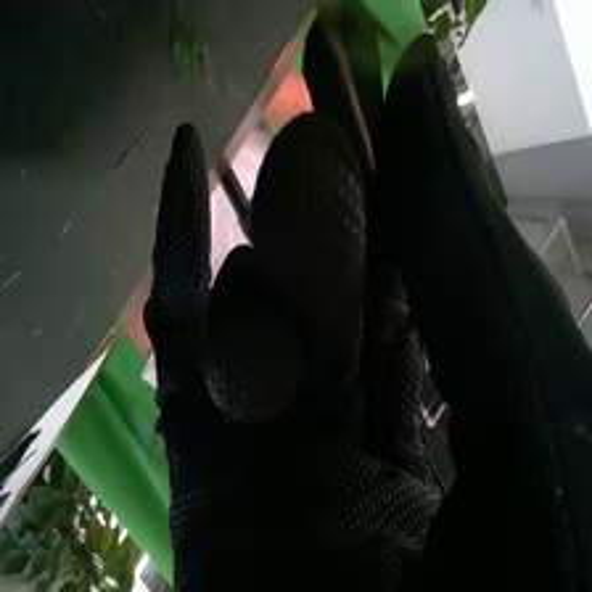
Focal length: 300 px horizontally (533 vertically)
> What's the depth to the spot at pixel x=144, y=529? Roughly is fine. Reply in plain English.
1.2 m.
> What's the camera depth reading for the spot at pixel x=88, y=548? Roughly is fine. Reply in plain English.
Its depth is about 2.3 m.
> Less than 1 m between the lens and the spot at pixel x=38, y=521?
no
> How far back from the lens is the spot at pixel x=133, y=495? Roughly is fine. Reply in plain English.
Roughly 1.2 m from the viewpoint.
